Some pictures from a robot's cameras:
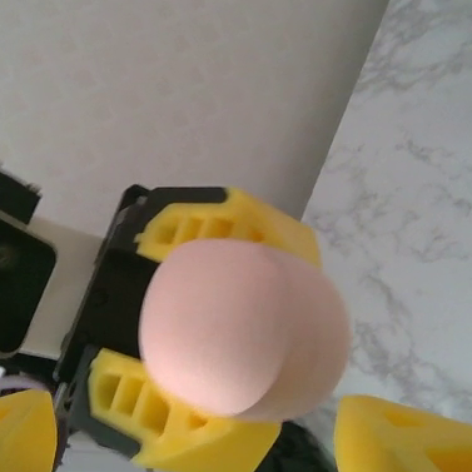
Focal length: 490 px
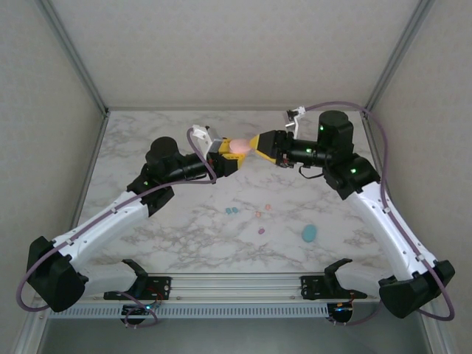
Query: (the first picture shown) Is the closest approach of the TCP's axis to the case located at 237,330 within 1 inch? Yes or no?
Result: Yes
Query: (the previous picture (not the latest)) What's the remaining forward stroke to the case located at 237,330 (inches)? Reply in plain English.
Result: That'd be 0.6 inches.
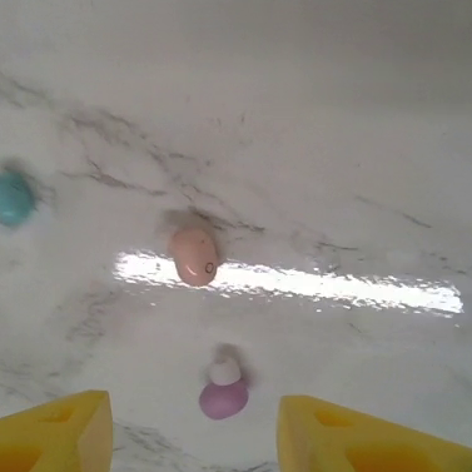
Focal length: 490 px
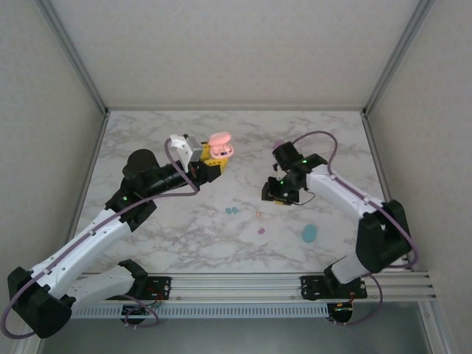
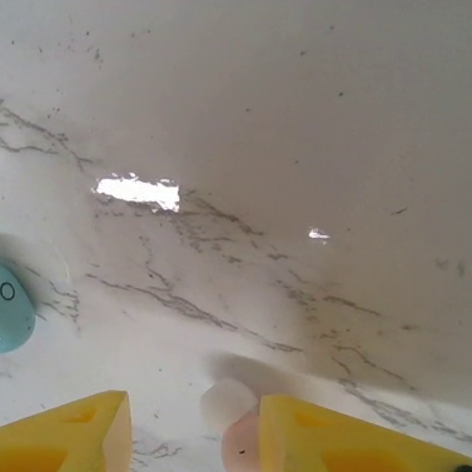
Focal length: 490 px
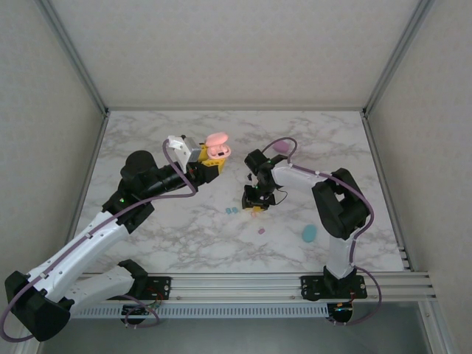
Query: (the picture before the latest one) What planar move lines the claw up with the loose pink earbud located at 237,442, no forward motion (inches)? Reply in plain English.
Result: 0.3 inches to the right and 0.5 inches down in the gripper's frame.
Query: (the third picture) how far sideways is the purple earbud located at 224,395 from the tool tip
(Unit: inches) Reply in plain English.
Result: Probably 0.4 inches to the right.
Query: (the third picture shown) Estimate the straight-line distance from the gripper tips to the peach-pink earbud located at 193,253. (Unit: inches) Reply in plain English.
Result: Something like 3.5 inches.
